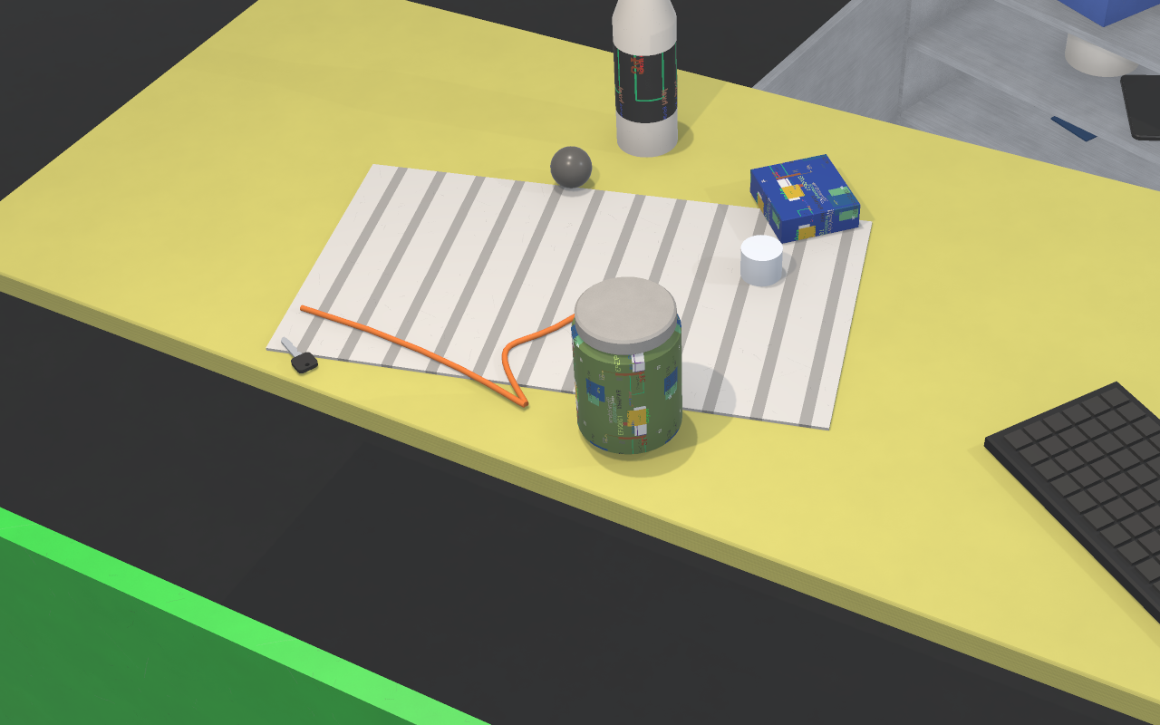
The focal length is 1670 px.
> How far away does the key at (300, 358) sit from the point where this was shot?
1.43 meters
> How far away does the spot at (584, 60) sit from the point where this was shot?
1.77 meters
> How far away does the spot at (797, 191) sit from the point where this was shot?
1.53 meters
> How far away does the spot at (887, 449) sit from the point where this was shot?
1.32 meters
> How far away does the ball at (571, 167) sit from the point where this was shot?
1.57 meters
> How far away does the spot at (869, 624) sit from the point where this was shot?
2.37 meters
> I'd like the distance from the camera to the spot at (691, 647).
2.35 meters
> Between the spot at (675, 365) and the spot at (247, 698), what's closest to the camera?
the spot at (247, 698)
